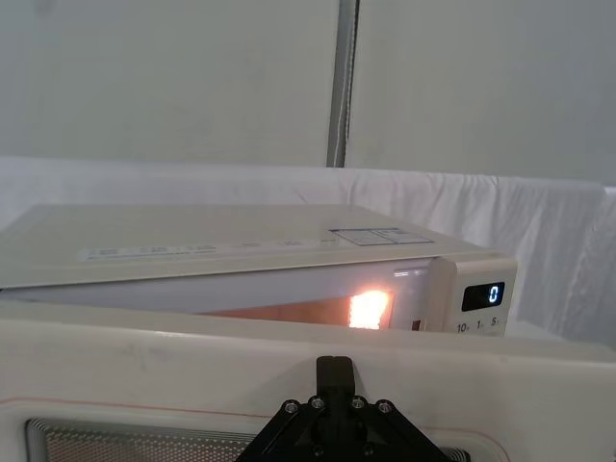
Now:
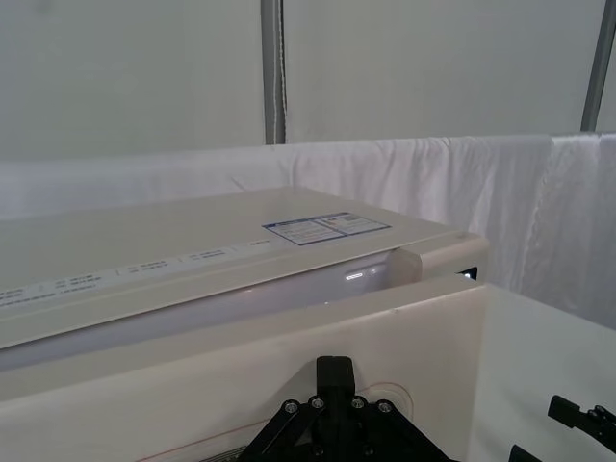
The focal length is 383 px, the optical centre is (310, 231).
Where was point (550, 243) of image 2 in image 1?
[596, 291]
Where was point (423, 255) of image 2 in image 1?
[458, 263]
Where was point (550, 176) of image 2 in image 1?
[600, 224]
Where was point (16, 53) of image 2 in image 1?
[138, 76]
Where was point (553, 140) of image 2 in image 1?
[606, 189]
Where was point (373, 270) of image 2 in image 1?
[417, 272]
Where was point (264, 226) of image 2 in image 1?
[330, 230]
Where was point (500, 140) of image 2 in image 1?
[549, 183]
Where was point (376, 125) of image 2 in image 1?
[429, 159]
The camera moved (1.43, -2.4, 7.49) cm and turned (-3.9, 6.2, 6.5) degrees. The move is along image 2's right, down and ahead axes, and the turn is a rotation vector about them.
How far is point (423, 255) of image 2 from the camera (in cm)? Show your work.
Same point in image 1: (458, 263)
Lens distortion: small
Corrected for the turn = (458, 263) rotated by (3.9, -6.2, -6.5) degrees = (413, 222)
Disparity in y = 222 - 255 = -33 px
Pixels from centre = 222 - 231 = -9 px
Depth = (focal length * move down - pixels from centre * move ahead) / disparity = (383 * (-2.4) - (-9) * 7.49) / (-33) = (-919.2 - (-67.41)) / (-33) = -851.79 / (-33) = 25.8 cm
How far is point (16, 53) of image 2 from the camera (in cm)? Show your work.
Same point in image 1: (138, 76)
Lens distortion: small
Corrected for the turn = (138, 76) rotated by (3.9, -6.2, -6.5) degrees = (59, 59)
Disparity in x = 59 - 16 = 43 px
Pixels from centre = 59 - 310 = -251 px
Depth = (focal length * move right - pixels from centre * move ahead) / disparity = (383 * 1.43 - (-251) * 7.49) / 43 = (547.69 - (-1879.99)) / 43 = 2427.68 / 43 = 56.5 cm
